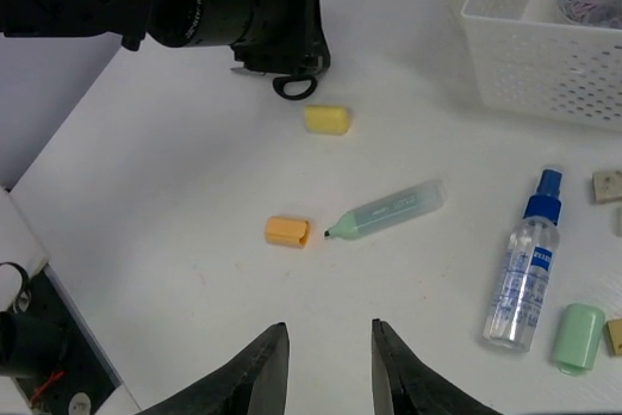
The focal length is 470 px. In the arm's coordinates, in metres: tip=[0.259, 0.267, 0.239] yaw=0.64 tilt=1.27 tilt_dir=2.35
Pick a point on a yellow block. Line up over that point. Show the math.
Yellow block: pixel (327, 119)
Spot straight below the gripper: (457, 397)
Offset right in the picture ≈ -0.088 m
Offset up in the picture ≈ 0.243 m
Picture right, in the arm's axes = (cos(yaw), sin(yaw)) = (cos(0.64), sin(0.64)) = (0.802, 0.597)
Picture up, in the arm's axes = (-sin(yaw), cos(yaw)) = (-0.597, 0.802)
Move = offset right × picture right + offset up × picture up = -0.088 × (0.802, 0.597) + 0.243 × (-0.597, 0.802) = (-0.216, 0.142) m
New position = tip + move = (0.259, 0.267) + (-0.216, 0.142) = (0.043, 0.409) m
Distance to move = √((-0.216)² + 0.142²) = 0.258 m
Lined up to begin with (within 0.02 m)? 0.258 ≥ 0.02, so no
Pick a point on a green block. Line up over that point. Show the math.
Green block: pixel (578, 336)
Spot straight below the gripper: (457, 397)
Offset right in the picture ≈ 0.083 m
Offset up in the picture ≈ 0.031 m
Picture right, in the arm's axes = (cos(yaw), sin(yaw)) = (cos(0.64), sin(0.64)) = (0.802, 0.597)
Picture up, in the arm's axes = (-sin(yaw), cos(yaw)) = (-0.597, 0.802)
Move = offset right × picture right + offset up × picture up = 0.083 × (0.802, 0.597) + 0.031 × (-0.597, 0.802) = (0.048, 0.074) m
New position = tip + move = (0.259, 0.267) + (0.048, 0.074) = (0.307, 0.341) m
Distance to move = √(0.048² + 0.074²) = 0.088 m
Lined up to begin with (within 0.02 m)? 0.088 ≥ 0.02, so no
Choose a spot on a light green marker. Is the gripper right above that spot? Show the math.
Light green marker: pixel (385, 211)
Spot straight below the gripper: (457, 397)
Offset right in the picture ≈ -0.041 m
Offset up in the picture ≈ 0.146 m
Picture right, in the arm's axes = (cos(yaw), sin(yaw)) = (cos(0.64), sin(0.64)) = (0.802, 0.597)
Picture up, in the arm's axes = (-sin(yaw), cos(yaw)) = (-0.597, 0.802)
Move = offset right × picture right + offset up × picture up = -0.041 × (0.802, 0.597) + 0.146 × (-0.597, 0.802) = (-0.120, 0.093) m
New position = tip + move = (0.259, 0.267) + (-0.120, 0.093) = (0.139, 0.360) m
Distance to move = √((-0.120)² + 0.093²) = 0.152 m
Lined up (within 0.02 m)? 0.152 ≥ 0.02, so no
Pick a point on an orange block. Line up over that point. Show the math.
Orange block: pixel (287, 230)
Spot straight below the gripper: (457, 397)
Offset right in the picture ≈ -0.128 m
Offset up in the picture ≈ 0.144 m
Picture right, in the arm's axes = (cos(yaw), sin(yaw)) = (cos(0.64), sin(0.64)) = (0.802, 0.597)
Picture up, in the arm's axes = (-sin(yaw), cos(yaw)) = (-0.597, 0.802)
Move = offset right × picture right + offset up × picture up = -0.128 × (0.802, 0.597) + 0.144 × (-0.597, 0.802) = (-0.189, 0.039) m
New position = tip + move = (0.259, 0.267) + (-0.189, 0.039) = (0.070, 0.306) m
Distance to move = √((-0.189)² + 0.039²) = 0.193 m
Lined up to begin with (within 0.02 m)? 0.193 ≥ 0.02, so no
